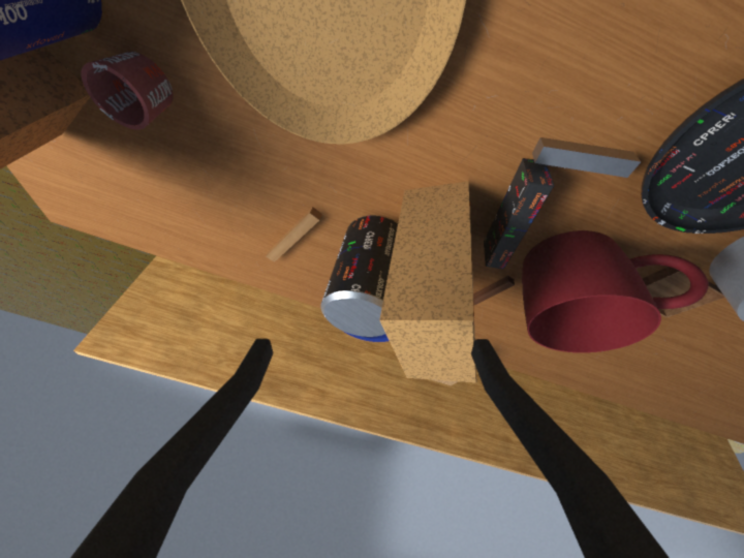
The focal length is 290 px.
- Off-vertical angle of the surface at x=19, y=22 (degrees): 0
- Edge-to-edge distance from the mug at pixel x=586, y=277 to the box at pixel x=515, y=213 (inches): 1.1
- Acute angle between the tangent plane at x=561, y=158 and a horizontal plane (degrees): 0
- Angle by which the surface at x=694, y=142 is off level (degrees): 0
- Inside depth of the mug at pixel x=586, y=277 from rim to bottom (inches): 3.2
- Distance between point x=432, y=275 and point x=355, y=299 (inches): 2.9
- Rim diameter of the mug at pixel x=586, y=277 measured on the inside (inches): 3.8
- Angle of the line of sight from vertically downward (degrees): 52
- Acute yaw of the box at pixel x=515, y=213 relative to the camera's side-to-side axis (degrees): 88
